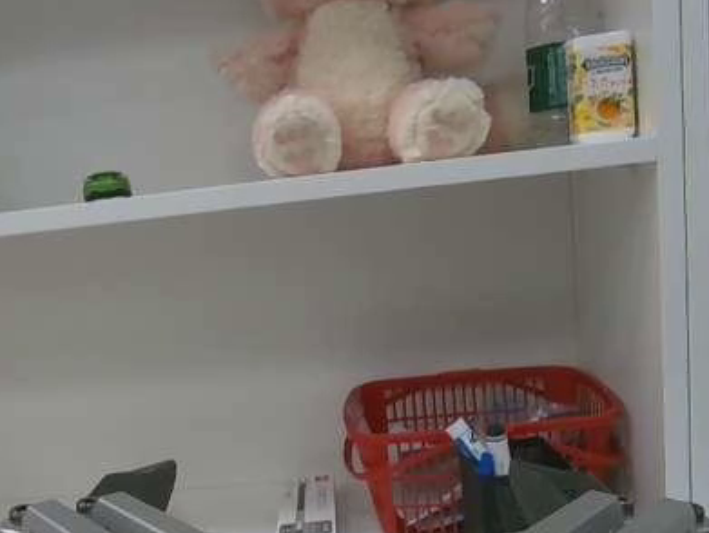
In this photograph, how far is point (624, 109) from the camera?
0.56 meters

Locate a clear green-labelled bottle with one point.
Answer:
[553, 28]

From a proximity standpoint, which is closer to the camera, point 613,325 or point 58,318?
point 613,325

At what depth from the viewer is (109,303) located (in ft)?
2.63

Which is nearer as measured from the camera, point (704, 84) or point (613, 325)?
point (704, 84)

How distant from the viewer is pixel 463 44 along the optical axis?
2.097 feet

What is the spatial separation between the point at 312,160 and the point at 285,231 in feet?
0.76

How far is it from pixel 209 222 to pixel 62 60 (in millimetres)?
235

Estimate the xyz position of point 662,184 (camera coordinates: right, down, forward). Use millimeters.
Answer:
(223, -59, 536)

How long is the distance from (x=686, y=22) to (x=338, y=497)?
0.55 metres

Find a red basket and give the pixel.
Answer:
[483,423]

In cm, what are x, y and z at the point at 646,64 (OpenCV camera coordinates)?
(21.1, -14.6, 54.0)

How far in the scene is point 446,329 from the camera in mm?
796

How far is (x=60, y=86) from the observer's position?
772mm

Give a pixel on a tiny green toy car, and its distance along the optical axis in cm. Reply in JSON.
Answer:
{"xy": [104, 187], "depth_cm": 58.6}

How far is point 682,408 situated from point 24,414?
702 mm

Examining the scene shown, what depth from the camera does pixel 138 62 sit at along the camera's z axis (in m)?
0.77

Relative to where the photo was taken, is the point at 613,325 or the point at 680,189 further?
the point at 613,325

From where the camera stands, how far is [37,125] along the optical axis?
30.62 inches

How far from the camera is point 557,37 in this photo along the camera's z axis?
61.4 centimetres
